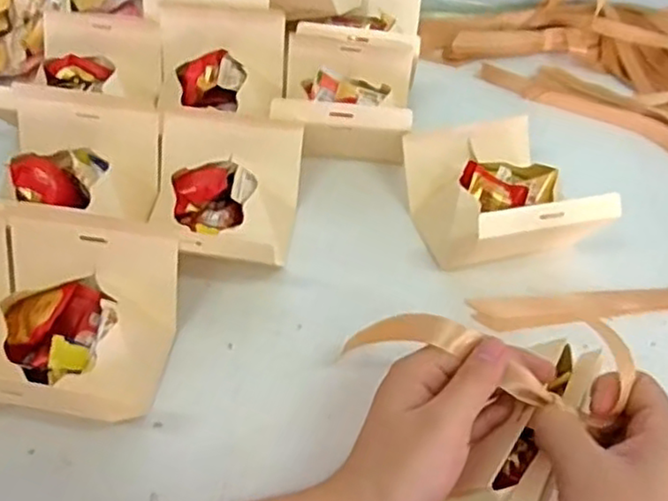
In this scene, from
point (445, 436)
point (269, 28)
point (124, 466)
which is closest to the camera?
point (445, 436)

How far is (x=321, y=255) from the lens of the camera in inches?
22.62

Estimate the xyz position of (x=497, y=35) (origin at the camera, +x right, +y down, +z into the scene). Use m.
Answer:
(0.194, -0.253, 0.789)

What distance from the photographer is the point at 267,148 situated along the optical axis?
59.8 centimetres

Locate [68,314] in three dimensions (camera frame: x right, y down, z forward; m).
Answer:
(-0.190, 0.045, 0.476)

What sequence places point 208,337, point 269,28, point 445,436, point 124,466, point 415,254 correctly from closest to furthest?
point 445,436
point 124,466
point 208,337
point 415,254
point 269,28

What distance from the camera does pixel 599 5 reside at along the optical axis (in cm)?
75.2

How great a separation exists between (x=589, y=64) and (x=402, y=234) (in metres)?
0.371

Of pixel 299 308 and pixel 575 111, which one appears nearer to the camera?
pixel 299 308

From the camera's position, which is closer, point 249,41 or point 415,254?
point 415,254

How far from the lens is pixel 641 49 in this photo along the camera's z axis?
779 mm

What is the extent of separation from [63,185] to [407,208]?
0.972 ft

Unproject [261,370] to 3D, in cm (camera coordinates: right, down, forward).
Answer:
(-5.4, 9.0, 49.9)

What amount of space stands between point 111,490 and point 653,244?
0.488m

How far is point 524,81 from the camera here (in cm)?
75.4

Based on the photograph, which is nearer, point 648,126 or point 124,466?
point 124,466

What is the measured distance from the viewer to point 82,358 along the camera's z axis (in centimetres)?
46.1

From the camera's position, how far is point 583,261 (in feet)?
1.902

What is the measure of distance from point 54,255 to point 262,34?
32.0 centimetres

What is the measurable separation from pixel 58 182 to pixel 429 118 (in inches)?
14.87

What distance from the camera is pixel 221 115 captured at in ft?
2.122

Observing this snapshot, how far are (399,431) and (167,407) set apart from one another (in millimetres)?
194

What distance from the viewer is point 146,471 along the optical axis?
442mm
